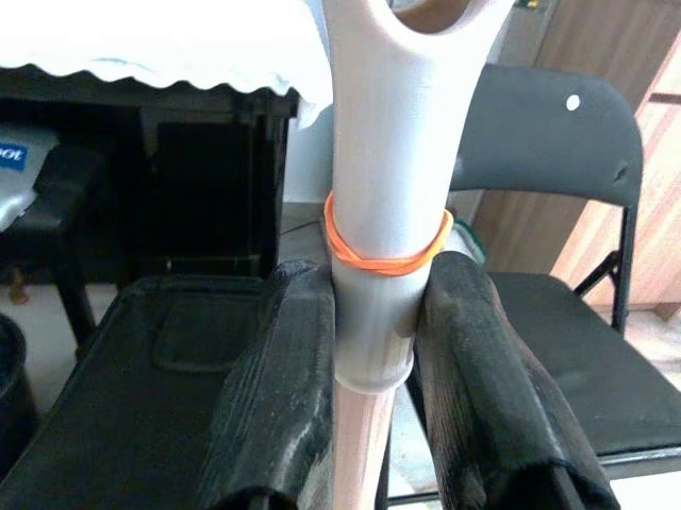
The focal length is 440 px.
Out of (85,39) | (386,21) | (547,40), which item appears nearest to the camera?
(386,21)

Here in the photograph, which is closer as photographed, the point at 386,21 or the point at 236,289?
the point at 386,21

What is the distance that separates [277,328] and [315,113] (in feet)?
2.008

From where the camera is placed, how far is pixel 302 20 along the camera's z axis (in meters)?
0.601

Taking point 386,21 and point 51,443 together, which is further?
point 51,443

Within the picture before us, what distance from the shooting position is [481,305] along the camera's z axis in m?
0.075

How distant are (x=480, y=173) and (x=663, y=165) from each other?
0.661 m

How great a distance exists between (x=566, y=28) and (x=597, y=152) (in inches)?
24.39

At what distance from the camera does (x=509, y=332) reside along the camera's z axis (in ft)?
0.226

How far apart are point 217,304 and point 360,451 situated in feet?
2.490

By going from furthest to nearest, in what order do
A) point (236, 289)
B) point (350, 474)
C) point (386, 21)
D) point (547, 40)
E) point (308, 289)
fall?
point (547, 40) → point (236, 289) → point (350, 474) → point (308, 289) → point (386, 21)

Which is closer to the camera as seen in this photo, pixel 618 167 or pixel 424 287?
pixel 424 287

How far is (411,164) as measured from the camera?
0.068m

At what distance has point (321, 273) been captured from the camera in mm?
93

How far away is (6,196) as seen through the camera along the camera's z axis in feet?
2.024

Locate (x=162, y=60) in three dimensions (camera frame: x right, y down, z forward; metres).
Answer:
(-0.245, -0.257, 0.580)

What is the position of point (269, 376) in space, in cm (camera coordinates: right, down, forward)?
(-1.1, 1.8, 6.1)

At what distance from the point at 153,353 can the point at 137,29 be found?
0.498m

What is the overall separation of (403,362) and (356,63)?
0.229 ft

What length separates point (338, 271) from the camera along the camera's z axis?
86 mm

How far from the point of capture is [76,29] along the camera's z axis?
1.801 feet

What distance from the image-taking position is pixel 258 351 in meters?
0.067

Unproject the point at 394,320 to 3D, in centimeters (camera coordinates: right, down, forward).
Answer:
(1.0, 1.4, 9.1)
